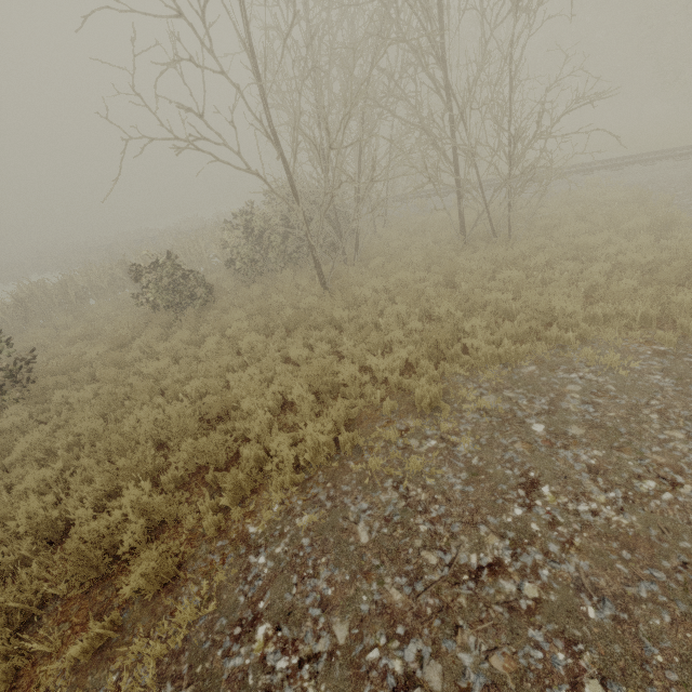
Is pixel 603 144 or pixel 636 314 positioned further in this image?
pixel 603 144

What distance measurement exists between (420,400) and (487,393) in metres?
1.15

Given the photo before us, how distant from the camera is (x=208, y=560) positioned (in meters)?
4.34

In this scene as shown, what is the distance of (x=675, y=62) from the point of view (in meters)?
20.8

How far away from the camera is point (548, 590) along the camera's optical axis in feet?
10.9

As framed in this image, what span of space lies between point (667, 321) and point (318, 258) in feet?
26.2

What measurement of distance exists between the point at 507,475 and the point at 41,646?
5.56 meters

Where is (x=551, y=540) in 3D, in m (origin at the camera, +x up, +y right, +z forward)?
(-2.07, 2.19, 3.68)

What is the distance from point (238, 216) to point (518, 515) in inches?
506

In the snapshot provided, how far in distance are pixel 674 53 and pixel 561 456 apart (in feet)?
98.5

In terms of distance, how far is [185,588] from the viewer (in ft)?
13.5

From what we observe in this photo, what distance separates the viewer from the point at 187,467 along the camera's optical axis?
556 cm

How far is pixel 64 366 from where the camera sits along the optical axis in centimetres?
987

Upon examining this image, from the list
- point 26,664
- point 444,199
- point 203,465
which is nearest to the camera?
point 26,664

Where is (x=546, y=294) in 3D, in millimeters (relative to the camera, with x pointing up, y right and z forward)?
(1105, 4314, 7441)

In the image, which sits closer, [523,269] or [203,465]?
[203,465]

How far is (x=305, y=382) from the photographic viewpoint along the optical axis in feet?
21.0

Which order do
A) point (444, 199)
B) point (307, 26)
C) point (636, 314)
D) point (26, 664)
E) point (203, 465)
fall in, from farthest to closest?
point (444, 199) → point (307, 26) → point (636, 314) → point (203, 465) → point (26, 664)

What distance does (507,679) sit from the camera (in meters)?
2.86

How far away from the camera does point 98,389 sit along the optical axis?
8734 millimetres

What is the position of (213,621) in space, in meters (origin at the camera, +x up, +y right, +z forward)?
(-2.97, -1.43, 3.73)

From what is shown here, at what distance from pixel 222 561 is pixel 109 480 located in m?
2.65

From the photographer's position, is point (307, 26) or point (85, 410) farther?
point (307, 26)
